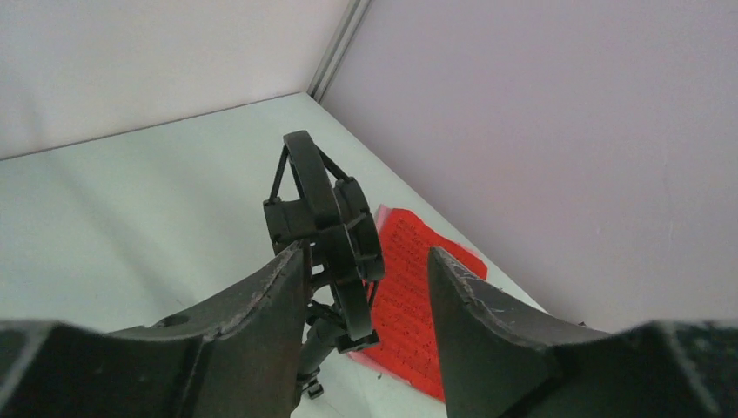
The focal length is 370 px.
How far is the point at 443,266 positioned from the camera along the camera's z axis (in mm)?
124

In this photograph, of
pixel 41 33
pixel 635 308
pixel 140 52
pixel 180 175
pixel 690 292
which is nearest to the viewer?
pixel 41 33

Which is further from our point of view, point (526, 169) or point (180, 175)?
point (526, 169)

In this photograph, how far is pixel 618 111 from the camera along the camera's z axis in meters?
0.564

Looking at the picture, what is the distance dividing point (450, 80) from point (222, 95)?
0.389 meters

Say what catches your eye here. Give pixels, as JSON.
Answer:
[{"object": "mic mount", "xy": [323, 219]}]

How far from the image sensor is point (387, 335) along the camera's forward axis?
0.482 metres

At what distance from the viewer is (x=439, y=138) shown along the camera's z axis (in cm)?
71.9

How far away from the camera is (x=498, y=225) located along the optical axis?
0.732 metres

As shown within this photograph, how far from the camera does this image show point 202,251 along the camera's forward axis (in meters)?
0.433

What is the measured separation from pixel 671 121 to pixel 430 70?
1.242 ft

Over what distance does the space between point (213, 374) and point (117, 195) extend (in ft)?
1.470

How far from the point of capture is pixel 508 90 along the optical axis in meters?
0.627

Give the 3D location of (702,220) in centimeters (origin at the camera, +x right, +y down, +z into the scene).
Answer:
(50.8, 1.6, 56.6)

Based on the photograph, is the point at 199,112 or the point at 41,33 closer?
the point at 41,33

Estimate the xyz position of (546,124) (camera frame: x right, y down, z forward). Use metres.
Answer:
(0.293, -0.144, 0.619)

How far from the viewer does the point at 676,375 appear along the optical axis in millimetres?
34

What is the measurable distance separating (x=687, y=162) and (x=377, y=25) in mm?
550
